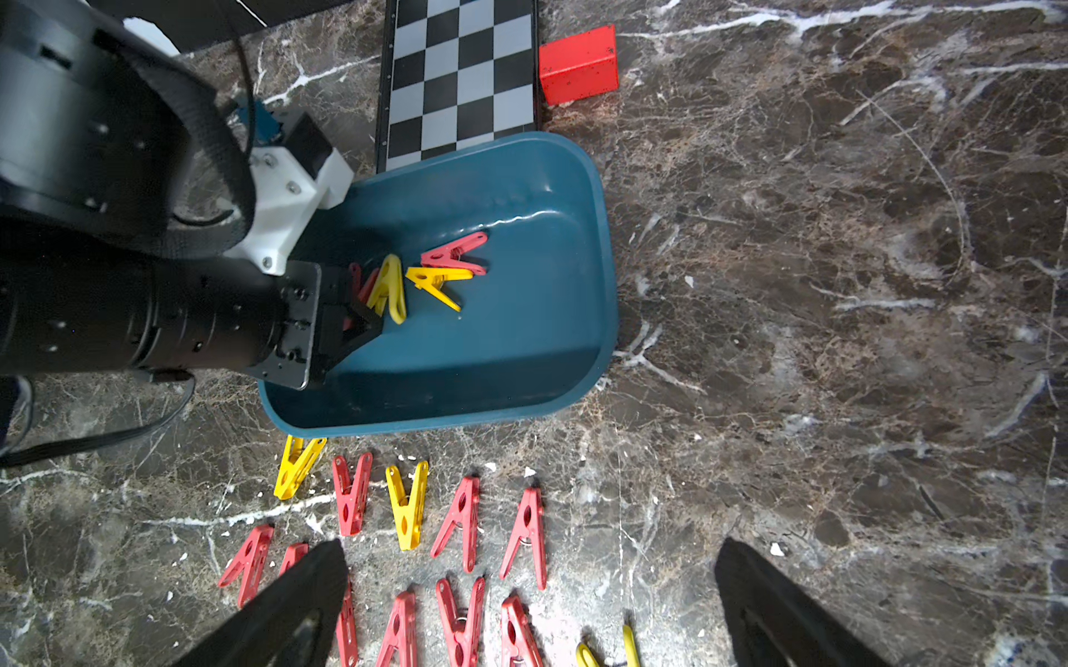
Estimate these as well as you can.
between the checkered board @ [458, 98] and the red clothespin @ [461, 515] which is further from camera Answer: The checkered board.
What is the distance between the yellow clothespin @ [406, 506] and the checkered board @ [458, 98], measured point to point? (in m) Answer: 0.30 m.
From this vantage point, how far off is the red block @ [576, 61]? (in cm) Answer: 28 cm.
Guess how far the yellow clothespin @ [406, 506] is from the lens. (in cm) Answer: 27 cm.
